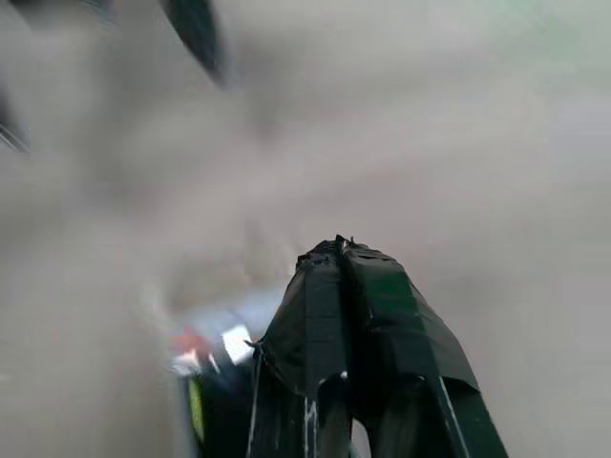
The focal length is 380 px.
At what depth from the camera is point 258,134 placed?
18.3 cm

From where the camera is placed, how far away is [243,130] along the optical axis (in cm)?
18.4

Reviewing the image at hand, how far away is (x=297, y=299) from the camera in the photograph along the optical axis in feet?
0.23

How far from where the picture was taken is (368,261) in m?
0.08

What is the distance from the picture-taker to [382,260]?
0.08 m

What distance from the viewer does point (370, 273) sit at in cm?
7.3

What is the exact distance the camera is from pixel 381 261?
0.08 meters

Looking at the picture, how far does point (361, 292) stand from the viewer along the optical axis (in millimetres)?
69

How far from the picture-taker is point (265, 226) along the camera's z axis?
0.548ft
